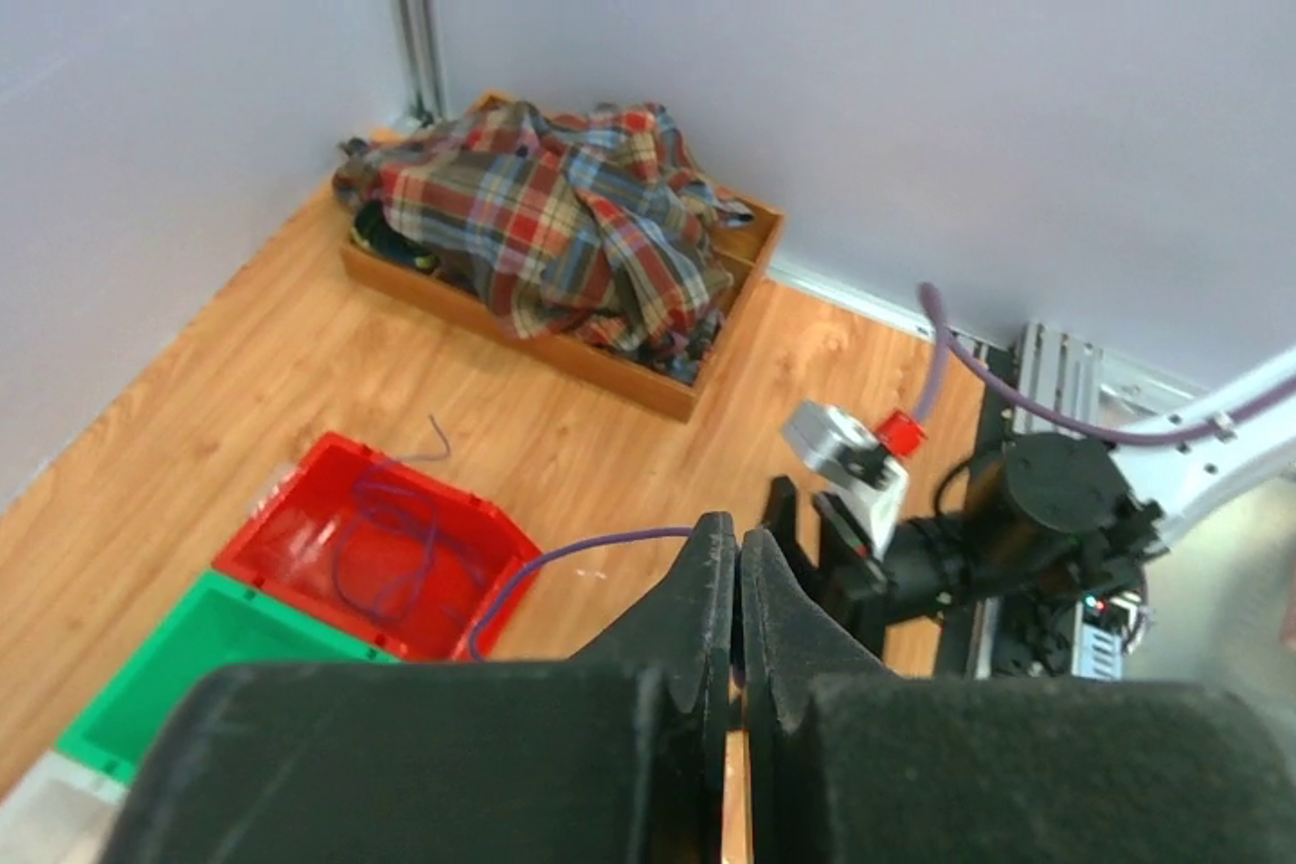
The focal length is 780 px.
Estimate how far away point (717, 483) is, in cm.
69.7
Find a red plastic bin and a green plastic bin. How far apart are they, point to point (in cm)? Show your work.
Red plastic bin: pixel (290, 557), depth ≈ 57.4 cm
Green plastic bin: pixel (225, 625), depth ≈ 52.5 cm
Difference across the image ≈ 4.3 cm
Depth difference = 57.4 − 52.5 = 4.9 cm
Distance = √(difference across the image² + depth difference²) = √(4.3² + 4.9²) = 6.5 cm
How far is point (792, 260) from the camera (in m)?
0.901
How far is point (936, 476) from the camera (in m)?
0.749
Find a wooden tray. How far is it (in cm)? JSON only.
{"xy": [740, 243], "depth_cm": 80.7}
